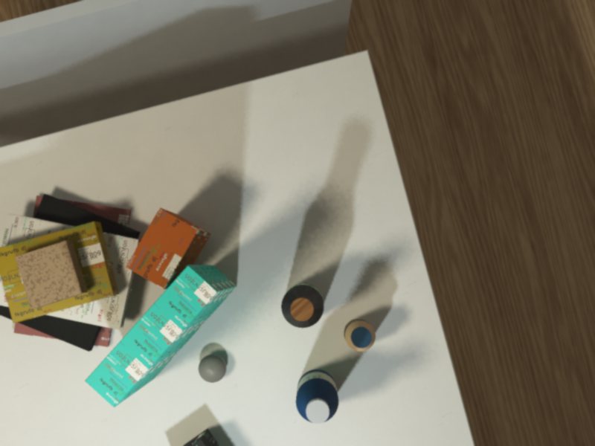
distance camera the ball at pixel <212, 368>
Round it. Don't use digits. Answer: One hundred forty-one centimetres.
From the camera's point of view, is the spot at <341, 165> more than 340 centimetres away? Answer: No.
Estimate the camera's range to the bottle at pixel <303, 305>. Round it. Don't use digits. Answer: One hundred twenty-two centimetres.
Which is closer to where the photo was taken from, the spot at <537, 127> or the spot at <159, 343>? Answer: The spot at <159, 343>.
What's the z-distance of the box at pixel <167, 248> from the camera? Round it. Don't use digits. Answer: One hundred twenty-nine centimetres.
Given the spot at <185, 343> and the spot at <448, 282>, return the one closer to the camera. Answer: The spot at <185, 343>.
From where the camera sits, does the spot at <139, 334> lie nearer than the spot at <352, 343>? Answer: Yes.
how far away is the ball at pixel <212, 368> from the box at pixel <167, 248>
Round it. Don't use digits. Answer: Twenty-two centimetres.
